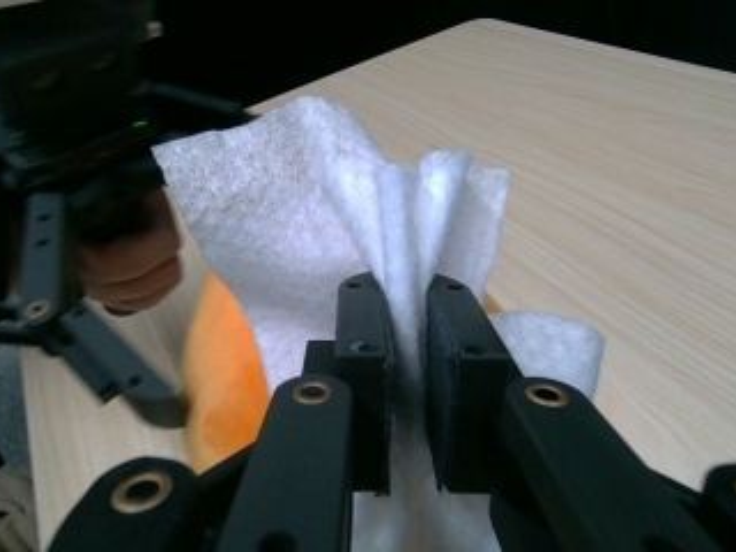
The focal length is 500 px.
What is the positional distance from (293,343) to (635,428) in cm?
18.1

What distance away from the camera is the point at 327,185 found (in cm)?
11.5

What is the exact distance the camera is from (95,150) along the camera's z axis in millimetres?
173

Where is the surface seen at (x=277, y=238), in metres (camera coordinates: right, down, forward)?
(-0.021, -0.009, 0.112)

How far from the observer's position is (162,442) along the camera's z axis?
0.823 ft

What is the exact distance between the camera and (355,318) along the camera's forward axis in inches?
3.22

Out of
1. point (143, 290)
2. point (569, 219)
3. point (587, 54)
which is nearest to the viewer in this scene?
point (143, 290)

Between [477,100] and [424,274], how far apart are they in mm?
431

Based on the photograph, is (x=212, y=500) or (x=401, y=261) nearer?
(x=212, y=500)

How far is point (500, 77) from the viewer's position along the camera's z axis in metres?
0.512

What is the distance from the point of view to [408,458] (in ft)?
0.284

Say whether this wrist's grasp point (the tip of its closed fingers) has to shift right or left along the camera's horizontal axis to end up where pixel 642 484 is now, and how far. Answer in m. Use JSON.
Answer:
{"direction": "right", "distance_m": 0.023}

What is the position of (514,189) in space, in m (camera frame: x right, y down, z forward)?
(0.106, -0.063, 0.367)

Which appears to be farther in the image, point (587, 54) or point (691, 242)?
point (587, 54)

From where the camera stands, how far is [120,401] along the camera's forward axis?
10.79 inches

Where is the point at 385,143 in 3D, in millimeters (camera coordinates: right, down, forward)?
(15, -118, 445)

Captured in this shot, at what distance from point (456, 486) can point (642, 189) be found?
0.333 meters

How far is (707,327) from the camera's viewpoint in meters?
0.257

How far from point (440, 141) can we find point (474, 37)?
0.830 ft

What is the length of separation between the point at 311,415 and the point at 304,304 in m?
0.054

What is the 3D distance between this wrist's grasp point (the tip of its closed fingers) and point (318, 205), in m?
0.028

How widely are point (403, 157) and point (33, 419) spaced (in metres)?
0.321

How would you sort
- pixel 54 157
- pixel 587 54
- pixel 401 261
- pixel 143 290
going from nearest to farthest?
1. pixel 401 261
2. pixel 54 157
3. pixel 143 290
4. pixel 587 54

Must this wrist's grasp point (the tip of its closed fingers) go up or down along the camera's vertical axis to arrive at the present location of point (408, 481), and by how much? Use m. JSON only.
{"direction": "down", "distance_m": 0.028}

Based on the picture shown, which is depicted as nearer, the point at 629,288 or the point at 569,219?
the point at 629,288

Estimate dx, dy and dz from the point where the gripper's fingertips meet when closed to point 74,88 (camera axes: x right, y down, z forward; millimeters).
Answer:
(-103, -70, 51)

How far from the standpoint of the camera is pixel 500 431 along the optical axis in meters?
0.069
